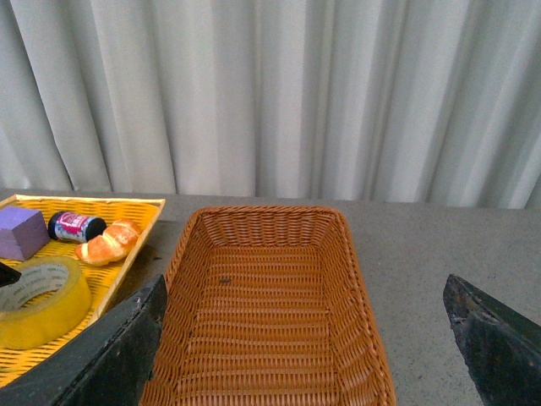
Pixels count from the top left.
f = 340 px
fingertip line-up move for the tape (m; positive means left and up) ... [+0.270, -0.221]
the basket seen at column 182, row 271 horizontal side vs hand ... left
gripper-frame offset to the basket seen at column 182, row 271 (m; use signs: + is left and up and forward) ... [+0.124, -0.222, +0.260]
